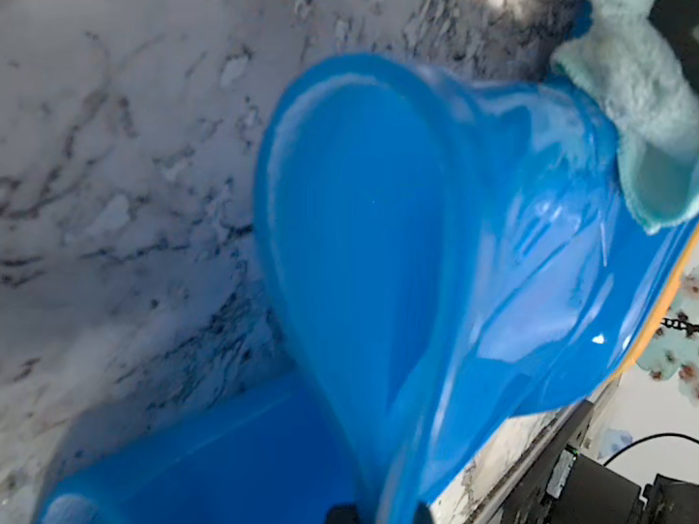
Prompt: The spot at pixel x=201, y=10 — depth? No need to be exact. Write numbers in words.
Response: eleven centimetres

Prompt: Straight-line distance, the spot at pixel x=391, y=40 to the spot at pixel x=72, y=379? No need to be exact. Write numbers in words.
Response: ten centimetres

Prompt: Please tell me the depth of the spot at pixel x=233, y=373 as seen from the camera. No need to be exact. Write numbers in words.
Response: fifteen centimetres

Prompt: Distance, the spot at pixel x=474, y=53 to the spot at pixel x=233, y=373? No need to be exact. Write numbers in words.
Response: twelve centimetres

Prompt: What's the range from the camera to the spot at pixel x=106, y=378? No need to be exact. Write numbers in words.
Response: twelve centimetres

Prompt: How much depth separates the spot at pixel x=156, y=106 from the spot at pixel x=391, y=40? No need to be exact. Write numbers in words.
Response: five centimetres

